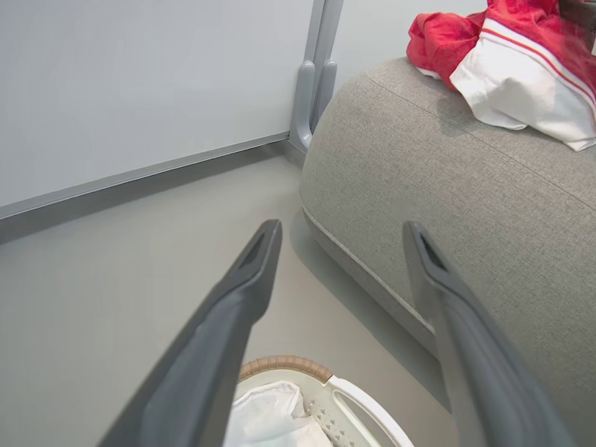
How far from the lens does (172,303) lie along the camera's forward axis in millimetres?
448

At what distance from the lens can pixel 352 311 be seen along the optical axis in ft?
1.586

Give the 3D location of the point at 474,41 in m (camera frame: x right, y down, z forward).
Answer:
(0.168, -0.175, 0.263)

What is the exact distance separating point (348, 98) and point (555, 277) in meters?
0.284

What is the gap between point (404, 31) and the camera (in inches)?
28.67

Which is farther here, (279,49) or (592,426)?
(279,49)

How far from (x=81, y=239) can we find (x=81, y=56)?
264 mm

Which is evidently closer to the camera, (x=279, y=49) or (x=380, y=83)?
(x=380, y=83)

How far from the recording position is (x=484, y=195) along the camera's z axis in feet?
0.856

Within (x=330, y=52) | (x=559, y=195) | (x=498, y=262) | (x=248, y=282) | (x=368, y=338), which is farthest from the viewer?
(x=330, y=52)

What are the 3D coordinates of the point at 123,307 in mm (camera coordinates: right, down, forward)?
(-233, 113, 432)

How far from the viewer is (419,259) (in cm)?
8.4

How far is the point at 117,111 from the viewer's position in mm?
443

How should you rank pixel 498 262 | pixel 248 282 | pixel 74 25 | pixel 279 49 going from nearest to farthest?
pixel 248 282 < pixel 498 262 < pixel 74 25 < pixel 279 49

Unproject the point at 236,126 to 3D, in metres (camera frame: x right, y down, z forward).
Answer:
(-0.118, -0.189, 0.599)

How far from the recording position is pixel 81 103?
0.410 metres

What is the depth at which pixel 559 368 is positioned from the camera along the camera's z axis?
25.1cm

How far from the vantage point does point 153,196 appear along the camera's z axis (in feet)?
1.919

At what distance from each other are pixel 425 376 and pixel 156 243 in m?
0.465

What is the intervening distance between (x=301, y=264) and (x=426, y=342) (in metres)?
0.237

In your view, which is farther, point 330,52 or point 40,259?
point 330,52

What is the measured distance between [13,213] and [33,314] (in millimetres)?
145

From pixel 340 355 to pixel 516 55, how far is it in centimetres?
41.2
